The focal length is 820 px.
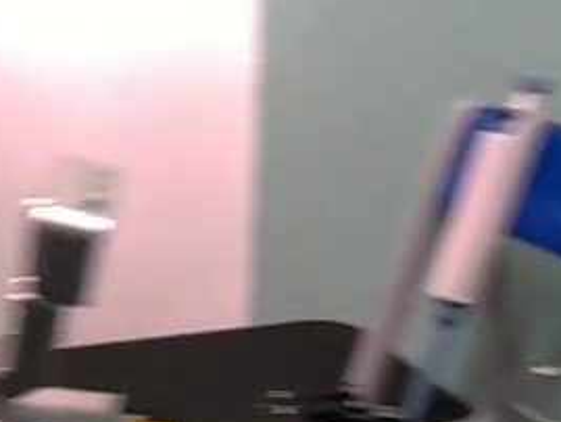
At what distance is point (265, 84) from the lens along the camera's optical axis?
3.594ft

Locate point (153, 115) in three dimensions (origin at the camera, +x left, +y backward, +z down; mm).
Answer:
(165, -1076, -121)

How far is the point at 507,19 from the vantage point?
679mm

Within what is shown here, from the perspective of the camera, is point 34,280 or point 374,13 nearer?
point 34,280

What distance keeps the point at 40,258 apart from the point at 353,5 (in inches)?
26.31

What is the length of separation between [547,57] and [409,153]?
0.628 ft

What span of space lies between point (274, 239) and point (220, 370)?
36.4 cm

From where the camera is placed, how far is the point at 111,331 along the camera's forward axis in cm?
113.6

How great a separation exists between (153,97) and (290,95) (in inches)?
7.02

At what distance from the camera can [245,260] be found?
3.888ft

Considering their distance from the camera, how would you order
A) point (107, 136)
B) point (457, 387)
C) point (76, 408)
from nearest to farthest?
point (76, 408) → point (457, 387) → point (107, 136)

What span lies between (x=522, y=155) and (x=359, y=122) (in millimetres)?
402

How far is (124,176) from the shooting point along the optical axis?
108.2 centimetres

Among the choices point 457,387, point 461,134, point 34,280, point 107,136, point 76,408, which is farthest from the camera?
point 107,136

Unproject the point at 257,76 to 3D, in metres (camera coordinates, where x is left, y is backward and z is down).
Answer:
(0.032, -1.115, -0.175)

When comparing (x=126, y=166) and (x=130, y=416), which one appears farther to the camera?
(x=126, y=166)

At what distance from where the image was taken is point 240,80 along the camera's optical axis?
1.109m

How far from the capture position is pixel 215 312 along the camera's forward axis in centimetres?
118.9

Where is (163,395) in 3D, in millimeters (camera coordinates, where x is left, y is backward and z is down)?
(103, -709, 163)

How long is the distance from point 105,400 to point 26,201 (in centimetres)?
71.2

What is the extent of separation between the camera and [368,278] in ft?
2.922

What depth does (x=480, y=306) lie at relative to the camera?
638 millimetres

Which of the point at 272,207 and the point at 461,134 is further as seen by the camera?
the point at 272,207
